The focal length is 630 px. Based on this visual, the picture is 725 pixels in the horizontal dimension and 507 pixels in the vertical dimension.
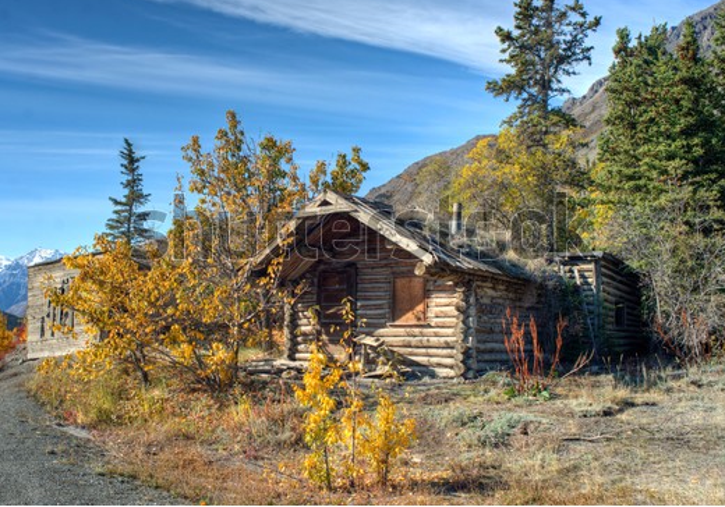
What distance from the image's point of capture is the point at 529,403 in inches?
493

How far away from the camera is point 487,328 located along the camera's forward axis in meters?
17.1

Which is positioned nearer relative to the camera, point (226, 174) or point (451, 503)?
point (451, 503)

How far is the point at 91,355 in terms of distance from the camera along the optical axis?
1312 cm

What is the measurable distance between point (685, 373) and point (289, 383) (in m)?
9.82

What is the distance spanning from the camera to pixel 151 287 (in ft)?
44.2

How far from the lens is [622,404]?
12053 mm

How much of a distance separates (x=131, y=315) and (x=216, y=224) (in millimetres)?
4518

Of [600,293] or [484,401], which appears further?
[600,293]

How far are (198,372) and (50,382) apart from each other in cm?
707

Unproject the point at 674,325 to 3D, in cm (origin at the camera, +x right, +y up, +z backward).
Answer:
(899, -207, -1816)

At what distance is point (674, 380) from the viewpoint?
14610 millimetres

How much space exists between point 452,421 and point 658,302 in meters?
10.9

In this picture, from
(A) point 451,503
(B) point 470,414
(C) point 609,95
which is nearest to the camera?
(A) point 451,503

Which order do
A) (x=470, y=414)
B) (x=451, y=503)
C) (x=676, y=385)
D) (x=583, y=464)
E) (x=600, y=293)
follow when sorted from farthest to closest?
(x=600, y=293)
(x=676, y=385)
(x=470, y=414)
(x=583, y=464)
(x=451, y=503)

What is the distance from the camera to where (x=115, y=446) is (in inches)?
430

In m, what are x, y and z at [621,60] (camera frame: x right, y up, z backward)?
(13.73, 10.25, -33.11)

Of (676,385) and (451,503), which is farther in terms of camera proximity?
(676,385)

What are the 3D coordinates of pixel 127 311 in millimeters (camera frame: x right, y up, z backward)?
(-5372, -1321, -14373)

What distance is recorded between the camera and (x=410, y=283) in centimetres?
1755

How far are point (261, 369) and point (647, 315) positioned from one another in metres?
13.0

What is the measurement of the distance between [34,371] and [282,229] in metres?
13.0

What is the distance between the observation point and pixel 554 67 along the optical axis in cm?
4117
